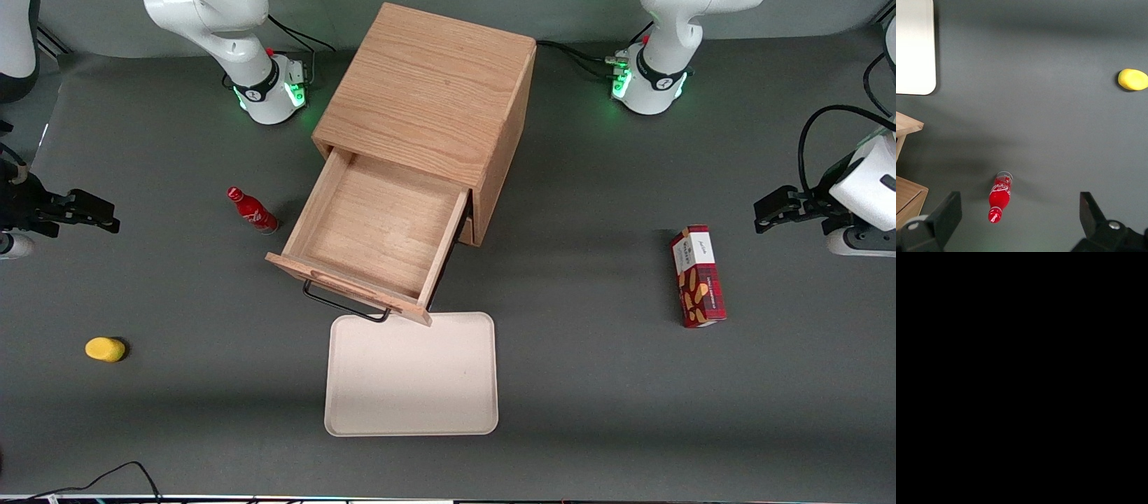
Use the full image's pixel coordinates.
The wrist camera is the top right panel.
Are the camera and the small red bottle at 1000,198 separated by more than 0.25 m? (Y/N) Y
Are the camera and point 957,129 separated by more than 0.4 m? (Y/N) Y
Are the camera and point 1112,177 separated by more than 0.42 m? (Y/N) Y
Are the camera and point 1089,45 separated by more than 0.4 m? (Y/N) Y
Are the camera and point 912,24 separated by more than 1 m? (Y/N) N
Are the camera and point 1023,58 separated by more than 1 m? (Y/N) N
